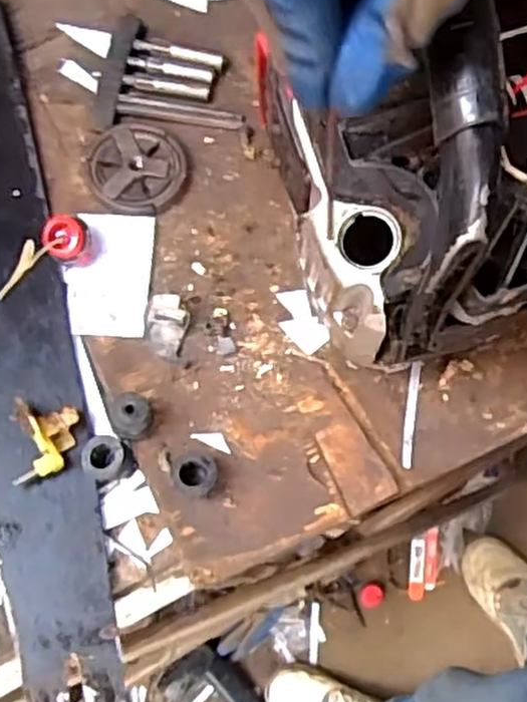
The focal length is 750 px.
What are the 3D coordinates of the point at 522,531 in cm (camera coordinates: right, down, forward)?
(43.1, 30.0, 122.6)

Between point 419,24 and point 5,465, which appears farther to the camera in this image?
point 5,465

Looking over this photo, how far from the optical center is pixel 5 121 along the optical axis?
1.680 feet

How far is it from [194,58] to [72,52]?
0.087m

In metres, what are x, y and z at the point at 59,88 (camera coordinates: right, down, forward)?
(-0.137, -0.175, 0.533)

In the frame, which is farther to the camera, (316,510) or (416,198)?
(316,510)

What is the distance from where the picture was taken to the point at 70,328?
0.467 m

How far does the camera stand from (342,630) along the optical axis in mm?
1173

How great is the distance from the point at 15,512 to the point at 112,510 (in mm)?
54

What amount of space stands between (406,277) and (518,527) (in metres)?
1.016

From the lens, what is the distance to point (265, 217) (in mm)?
501

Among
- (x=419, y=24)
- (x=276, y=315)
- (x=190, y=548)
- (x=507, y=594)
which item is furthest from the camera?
(x=507, y=594)

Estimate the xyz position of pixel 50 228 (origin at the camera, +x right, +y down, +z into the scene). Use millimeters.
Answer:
(-129, -73, 468)

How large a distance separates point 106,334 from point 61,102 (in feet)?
0.568

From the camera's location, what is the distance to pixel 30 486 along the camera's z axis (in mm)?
426

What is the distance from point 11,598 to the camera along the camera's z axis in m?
0.404

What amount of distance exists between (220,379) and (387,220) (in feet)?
0.508

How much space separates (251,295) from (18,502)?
189 mm

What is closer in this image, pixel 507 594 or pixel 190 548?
pixel 190 548

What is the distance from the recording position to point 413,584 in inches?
47.15

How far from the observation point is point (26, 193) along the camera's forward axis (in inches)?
19.44

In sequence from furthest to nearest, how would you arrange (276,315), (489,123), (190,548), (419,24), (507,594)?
(507,594), (276,315), (190,548), (489,123), (419,24)

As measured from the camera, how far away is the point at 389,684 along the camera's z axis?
3.814ft
